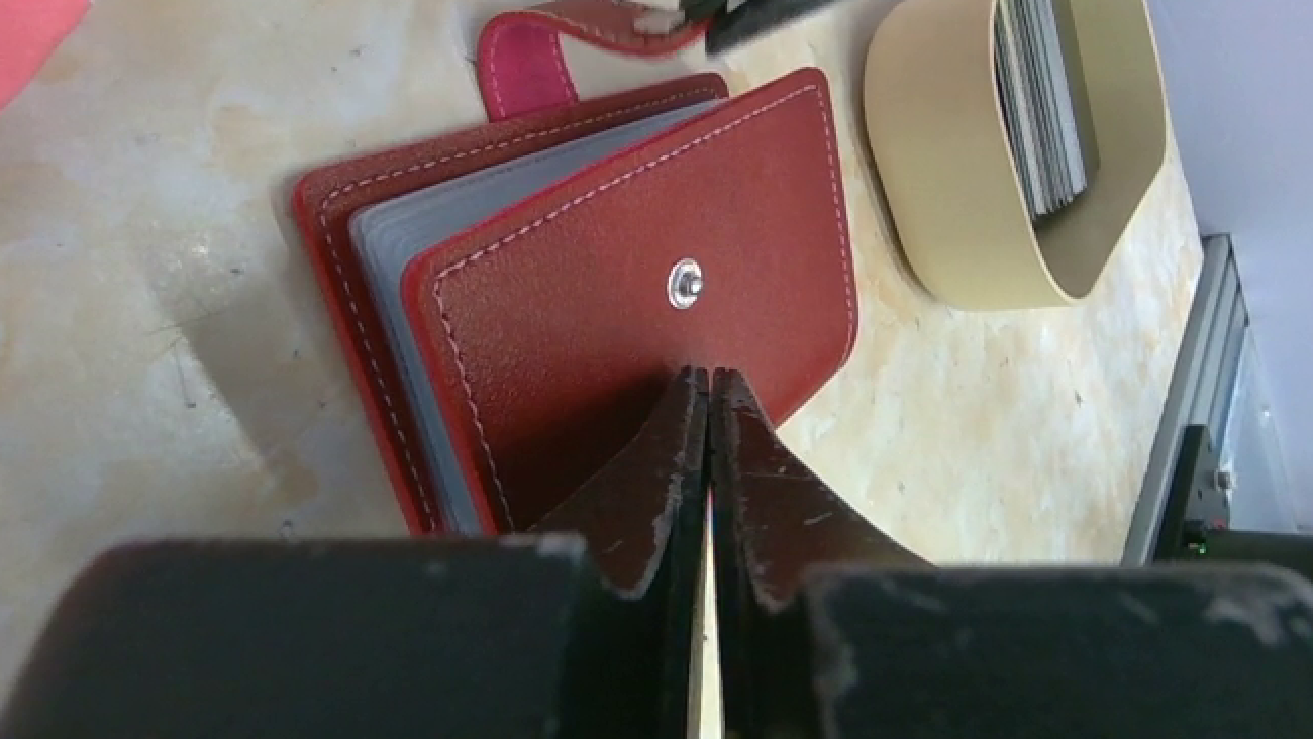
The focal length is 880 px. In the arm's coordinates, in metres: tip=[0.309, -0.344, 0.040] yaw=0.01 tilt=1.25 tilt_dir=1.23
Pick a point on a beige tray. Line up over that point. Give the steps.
Beige tray: at (992, 261)
Going straight down, the gripper lands at: (595, 400)
Gap right in the image ≈ 0.117 m
Gap up in the image ≈ 0.045 m
Image right, in the arm's axes = (cos(yaw), sin(yaw)) = (cos(0.01), sin(0.01)) = (1.000, 0.010)
Image up, in the arm's axes = (-sin(yaw), cos(yaw)) = (-0.010, 1.000)
Move = gap right × image right + gap up × image up = 0.117 × (1.000, 0.010) + 0.045 × (-0.010, 1.000) = (0.117, 0.046) m
Goal = tip + move = (0.309, -0.344) + (0.117, 0.046) = (0.426, -0.298) m
Distance to move = √(0.117² + 0.046²) = 0.126 m
Lined up to begin with (within 0.02 m)? 0.126 ≥ 0.02, so no
